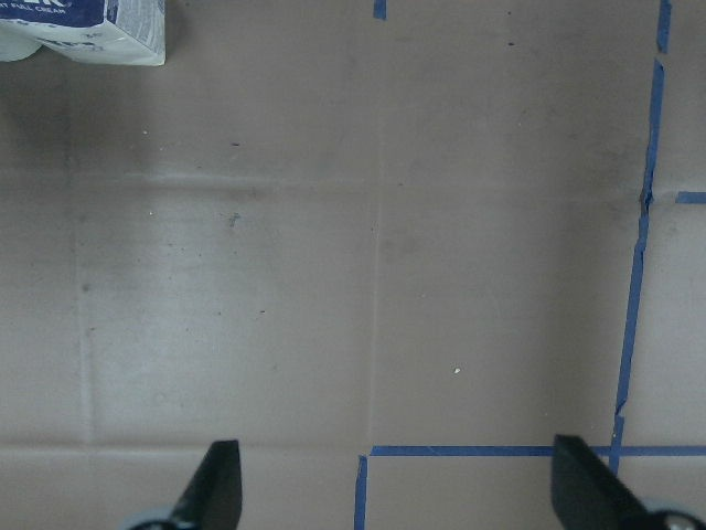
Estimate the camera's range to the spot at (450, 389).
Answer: about 46.6 centimetres
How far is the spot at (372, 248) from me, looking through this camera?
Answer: about 44.1 centimetres
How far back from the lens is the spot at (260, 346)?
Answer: about 45.1 centimetres
